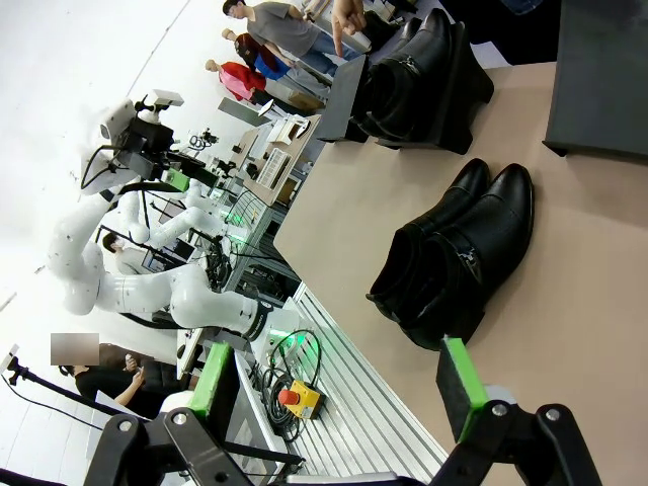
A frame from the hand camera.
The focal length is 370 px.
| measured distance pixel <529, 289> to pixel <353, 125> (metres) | 0.68 |
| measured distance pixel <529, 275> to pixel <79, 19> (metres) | 4.02 |
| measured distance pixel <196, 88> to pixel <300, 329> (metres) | 2.97 |
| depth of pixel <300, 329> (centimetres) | 109 |
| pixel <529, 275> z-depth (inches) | 16 |
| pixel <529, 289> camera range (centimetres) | 39 |
